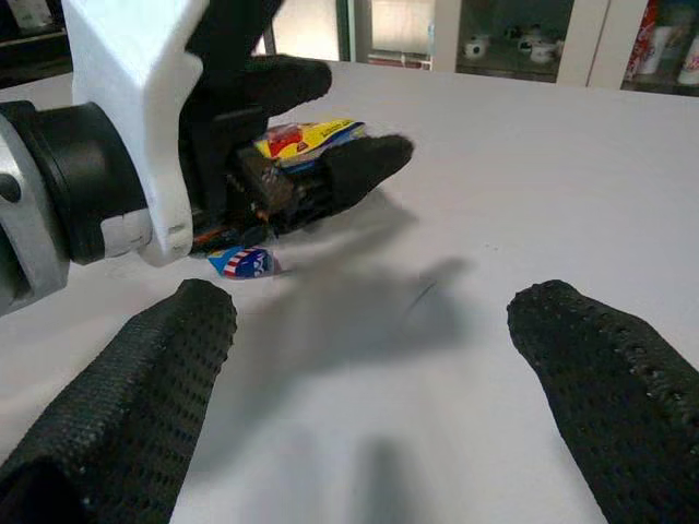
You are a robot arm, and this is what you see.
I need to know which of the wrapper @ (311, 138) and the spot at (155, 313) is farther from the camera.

the wrapper @ (311, 138)

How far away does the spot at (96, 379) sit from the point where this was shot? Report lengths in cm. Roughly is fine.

6 centimetres

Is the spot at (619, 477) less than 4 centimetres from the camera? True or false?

false

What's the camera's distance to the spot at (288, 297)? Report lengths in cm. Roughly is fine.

24 centimetres

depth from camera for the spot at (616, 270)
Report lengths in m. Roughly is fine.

0.23 metres

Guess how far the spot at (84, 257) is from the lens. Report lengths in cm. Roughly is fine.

14 centimetres

